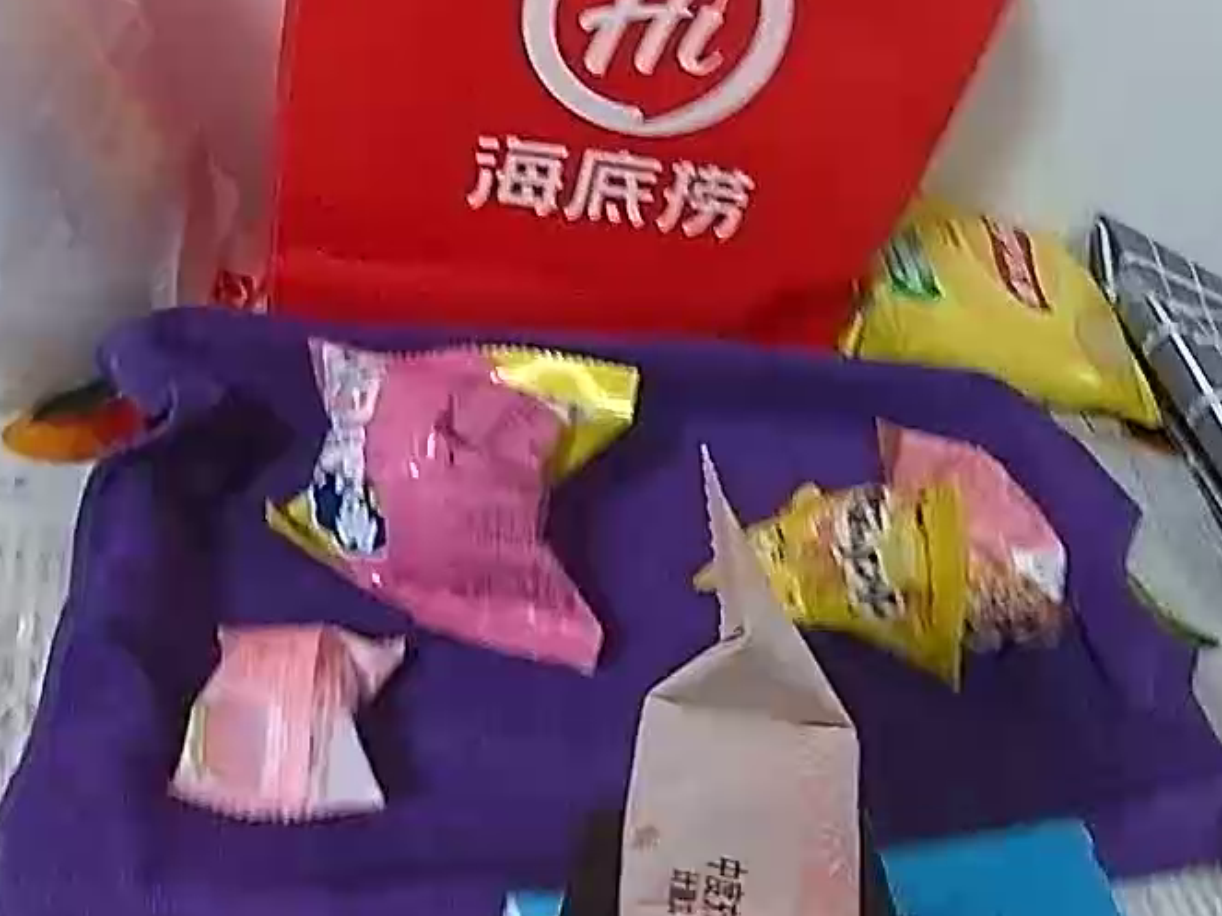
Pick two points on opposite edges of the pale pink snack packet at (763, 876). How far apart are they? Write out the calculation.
Physical size ≈ 2.0 cm
Edges: (620, 871), (862, 880)
Apparent size = √((862 − 620)² + (880 − 871)²) = 242 px
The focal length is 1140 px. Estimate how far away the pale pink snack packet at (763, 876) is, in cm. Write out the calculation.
Depth = focal length × physical size ÷ apparent size = 1140 × 2.0 ÷ 242 = 9.4 cm
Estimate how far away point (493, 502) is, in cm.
30.4
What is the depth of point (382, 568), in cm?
31.1
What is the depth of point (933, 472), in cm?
36.1
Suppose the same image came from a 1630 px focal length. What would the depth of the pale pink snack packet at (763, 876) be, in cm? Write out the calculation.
Depth = focal length × physical size ÷ apparent size = 1630 × 2.0 ÷ 242 = 13.5 cm
